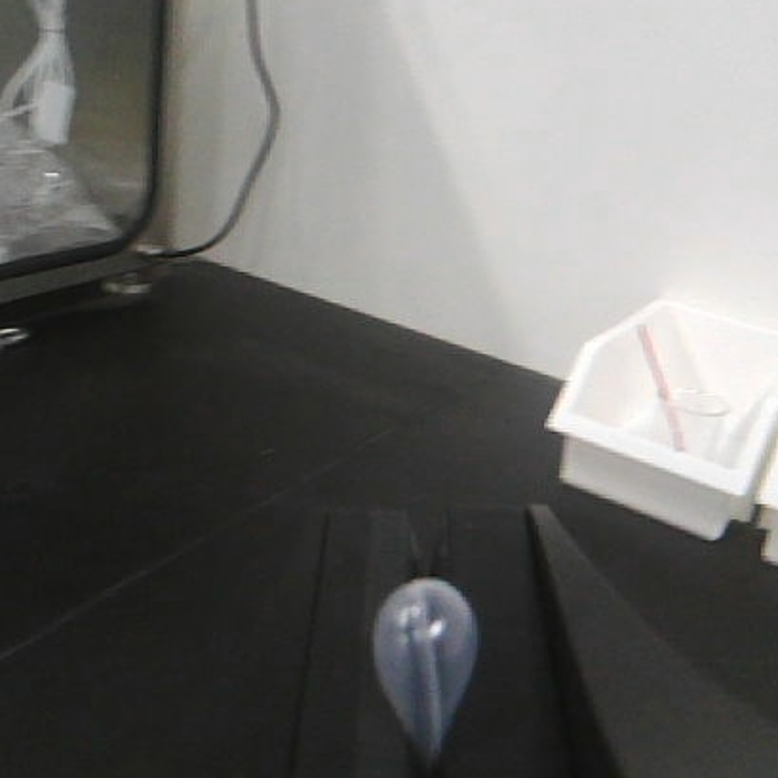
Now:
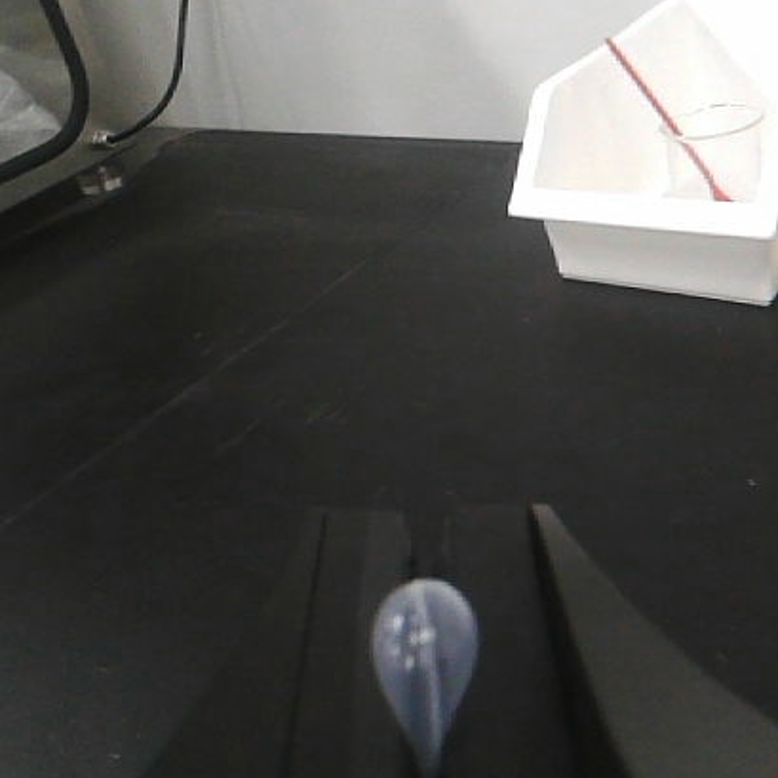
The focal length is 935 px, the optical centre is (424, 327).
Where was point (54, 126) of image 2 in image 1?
[110, 229]
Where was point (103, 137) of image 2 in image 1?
[152, 251]
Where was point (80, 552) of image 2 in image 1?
[219, 607]
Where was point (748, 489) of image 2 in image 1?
[723, 664]
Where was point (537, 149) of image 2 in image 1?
[578, 386]
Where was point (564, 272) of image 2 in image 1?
[565, 478]
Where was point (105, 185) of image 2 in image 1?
[125, 289]
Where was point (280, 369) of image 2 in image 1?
[347, 497]
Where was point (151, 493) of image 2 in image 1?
[266, 573]
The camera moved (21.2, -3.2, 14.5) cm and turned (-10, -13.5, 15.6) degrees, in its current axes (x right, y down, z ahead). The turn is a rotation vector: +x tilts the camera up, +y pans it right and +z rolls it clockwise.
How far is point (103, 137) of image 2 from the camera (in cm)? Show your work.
Same point in image 1: (152, 251)
Lens distortion: small
Without the rotation = (152, 251) rotated by (10, 13.5, -15.6) degrees = (342, 137)
Shift in x = 342 − 103 = 239 px
Pixels from centre = 342 − 424 = -82 px
Depth = (focal length × move right − pixels from centre × move ahead) ÷ shift = (935 × 21.2 − (-82) × 14.5) ÷ 239 = (19822 − (-1189)) ÷ 239 = 21011 ÷ 239 = 87.9 cm
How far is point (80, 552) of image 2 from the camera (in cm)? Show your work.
Same point in image 1: (219, 607)
Lens distortion: small
Without the rotation = (219, 607) rotated by (10, 13.5, -15.6) degrees = (500, 448)
Shift in x = 500 − 80 = 420 px
Pixels from centre = 500 − 424 = 76 px
Depth = (focal length × move right − pixels from centre × move ahead) ÷ shift = (935 × 21.2 − 76 × 14.5) ÷ 420 = (19822 − 1102) ÷ 420 = 18720 ÷ 420 = 44.6 cm
